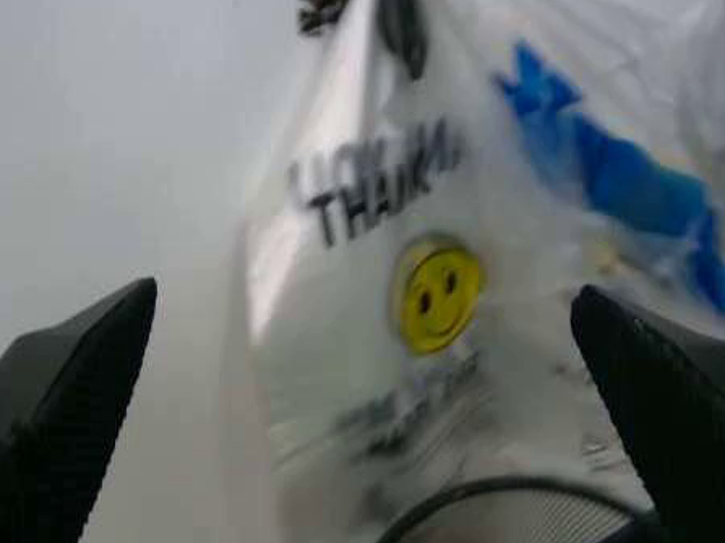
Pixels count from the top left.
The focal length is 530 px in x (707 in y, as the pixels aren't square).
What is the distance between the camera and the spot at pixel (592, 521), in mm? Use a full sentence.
From the lens, the spot at pixel (592, 521) is about 620 mm away.
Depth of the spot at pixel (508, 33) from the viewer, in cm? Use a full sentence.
The distance from the camera to the spot at pixel (508, 33) is 44.6 cm.
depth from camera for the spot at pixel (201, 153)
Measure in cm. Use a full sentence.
The spot at pixel (201, 153) lies at roughly 37.7 cm from the camera.
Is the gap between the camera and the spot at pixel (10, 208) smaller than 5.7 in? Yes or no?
No
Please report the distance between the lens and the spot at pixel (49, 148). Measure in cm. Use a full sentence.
In this image, the depth of the spot at pixel (49, 148) is roughly 33.6 cm.
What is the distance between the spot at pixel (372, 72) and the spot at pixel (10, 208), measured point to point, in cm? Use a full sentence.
Taking depth into account, the spot at pixel (372, 72) and the spot at pixel (10, 208) are 25.9 cm apart.
